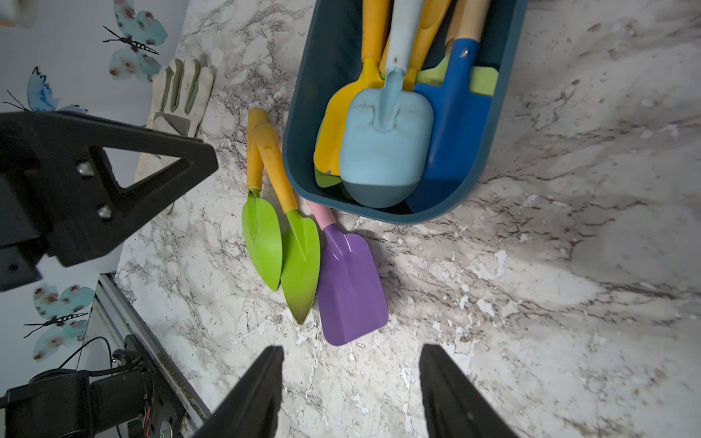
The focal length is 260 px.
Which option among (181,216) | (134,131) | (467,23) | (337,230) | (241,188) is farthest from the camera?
(181,216)

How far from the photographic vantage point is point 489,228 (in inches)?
7.94

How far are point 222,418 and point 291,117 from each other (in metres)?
0.21

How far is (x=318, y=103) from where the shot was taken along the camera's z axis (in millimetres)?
246

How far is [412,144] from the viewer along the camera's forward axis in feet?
0.65

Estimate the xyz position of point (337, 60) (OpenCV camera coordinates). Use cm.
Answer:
(-1.3, -14.5, 25.4)

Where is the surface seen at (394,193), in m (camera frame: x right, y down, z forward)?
(0.035, -0.019, 0.207)

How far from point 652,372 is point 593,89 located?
0.17 metres

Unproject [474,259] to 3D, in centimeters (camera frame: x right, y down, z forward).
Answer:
(9.6, 2.9, 20.4)

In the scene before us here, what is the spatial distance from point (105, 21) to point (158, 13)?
94mm

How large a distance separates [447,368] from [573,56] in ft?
0.74

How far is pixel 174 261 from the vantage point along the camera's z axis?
1.383 ft

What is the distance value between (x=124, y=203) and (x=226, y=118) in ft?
1.00

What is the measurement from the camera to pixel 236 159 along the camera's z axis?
0.37 metres

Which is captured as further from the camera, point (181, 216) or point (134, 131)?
point (181, 216)

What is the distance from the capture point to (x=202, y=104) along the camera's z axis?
424mm

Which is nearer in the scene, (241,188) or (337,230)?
(337,230)

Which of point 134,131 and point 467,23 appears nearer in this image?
point 134,131

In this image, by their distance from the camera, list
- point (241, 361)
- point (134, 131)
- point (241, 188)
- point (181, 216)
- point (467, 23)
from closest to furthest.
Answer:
point (134, 131) → point (467, 23) → point (241, 361) → point (241, 188) → point (181, 216)

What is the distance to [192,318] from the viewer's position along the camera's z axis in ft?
1.24

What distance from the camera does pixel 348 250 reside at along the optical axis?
0.26 meters

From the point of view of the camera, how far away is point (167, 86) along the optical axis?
0.46 m

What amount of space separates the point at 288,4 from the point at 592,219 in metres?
0.41
